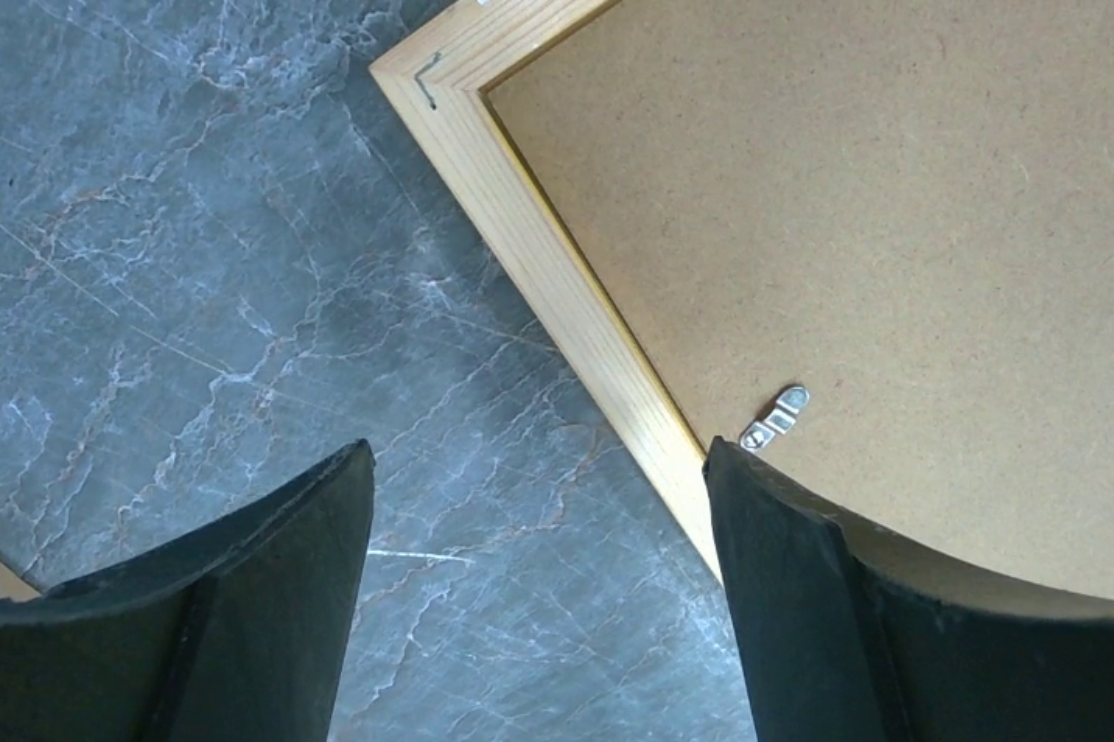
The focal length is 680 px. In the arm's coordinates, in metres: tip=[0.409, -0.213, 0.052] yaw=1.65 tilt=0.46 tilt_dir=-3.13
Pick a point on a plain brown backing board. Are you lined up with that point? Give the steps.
Plain brown backing board: pixel (872, 187)
Spot straight below the gripper: (537, 383)
Error right in the picture ~ 0.080 m
Error up in the picture ~ 0.053 m
Picture right, in the arm's axes = (cos(yaw), sin(yaw)) = (cos(1.65), sin(1.65)) = (-0.079, 0.997)
Picture up, in the arm's axes = (-sin(yaw), cos(yaw)) = (-0.997, -0.079)
Move = error right * picture right + error up * picture up = 0.080 * (-0.079, 0.997) + 0.053 * (-0.997, -0.079) = (-0.059, 0.076) m
New position = tip + move = (0.409, -0.213) + (-0.059, 0.076) = (0.350, -0.137) m
Distance to move = sqrt((-0.059)**2 + 0.076**2) = 0.096 m
Lined up (within 0.02 m)? 0.096 >= 0.02, so no
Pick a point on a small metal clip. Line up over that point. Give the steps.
Small metal clip: pixel (775, 423)
Spot straight below the gripper: (537, 383)
Error right in the picture ~ 0.066 m
Error up in the picture ~ -0.011 m
Picture right, in the arm's axes = (cos(yaw), sin(yaw)) = (cos(1.65), sin(1.65)) = (-0.079, 0.997)
Picture up, in the arm's axes = (-sin(yaw), cos(yaw)) = (-0.997, -0.079)
Move = error right * picture right + error up * picture up = 0.066 * (-0.079, 0.997) + (-0.011) * (-0.997, -0.079) = (0.006, 0.067) m
New position = tip + move = (0.409, -0.213) + (0.006, 0.067) = (0.415, -0.146) m
Distance to move = sqrt(0.006**2 + 0.067**2) = 0.067 m
Lined up before moving (within 0.02 m)? 0.067 >= 0.02, so no
